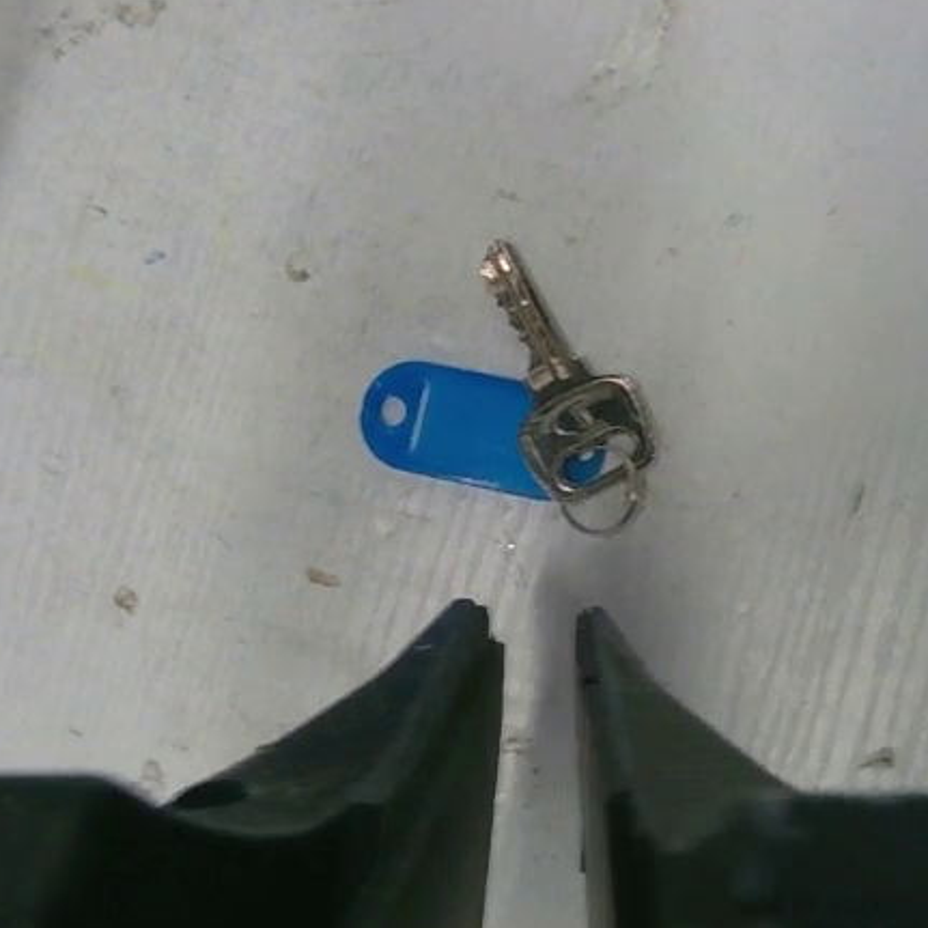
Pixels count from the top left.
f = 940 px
If every pixel's x is replaced by the image width minus x, which side of the blue tag at pixel x=444, y=414 does the silver key at pixel x=591, y=418 land on, left or right?
left
The blue tag at pixel x=444, y=414 is not as close as the silver key at pixel x=591, y=418 to which side edge of the photo, right or left?
right
